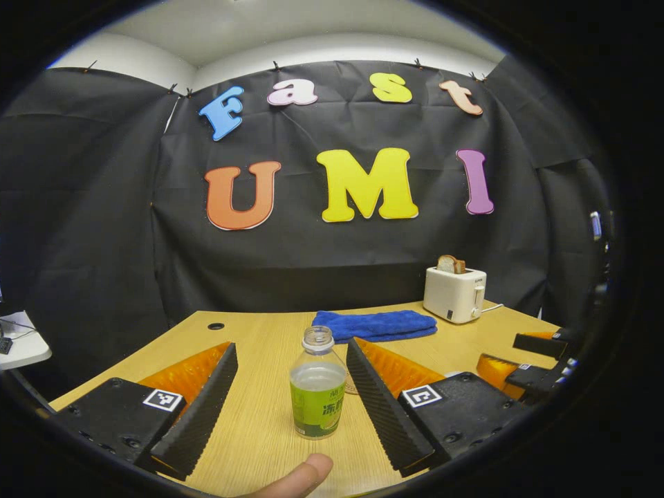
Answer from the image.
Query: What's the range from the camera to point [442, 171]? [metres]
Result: 0.71m
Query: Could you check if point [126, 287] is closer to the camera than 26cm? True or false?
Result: False
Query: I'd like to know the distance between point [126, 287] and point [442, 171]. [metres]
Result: 1.24m
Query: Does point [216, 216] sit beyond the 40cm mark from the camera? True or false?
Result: True
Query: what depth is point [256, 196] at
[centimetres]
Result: 71cm
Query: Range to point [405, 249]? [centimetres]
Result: 71cm
